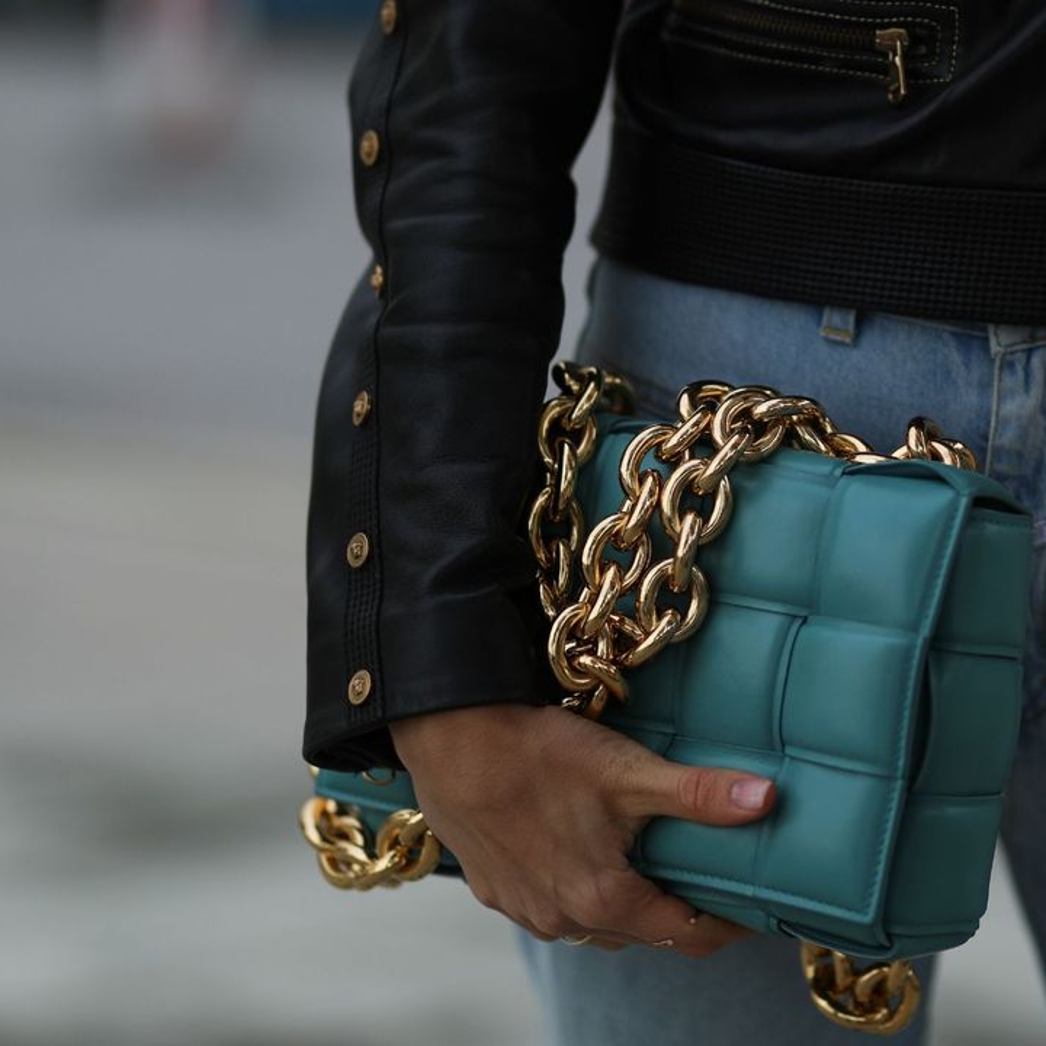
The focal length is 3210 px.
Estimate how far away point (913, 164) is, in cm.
123.7
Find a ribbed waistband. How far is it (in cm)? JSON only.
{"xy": [974, 244], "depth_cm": 123.5}
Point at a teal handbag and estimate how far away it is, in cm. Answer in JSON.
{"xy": [772, 667], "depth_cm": 118.6}
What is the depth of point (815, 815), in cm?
116.4
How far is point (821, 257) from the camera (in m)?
1.253
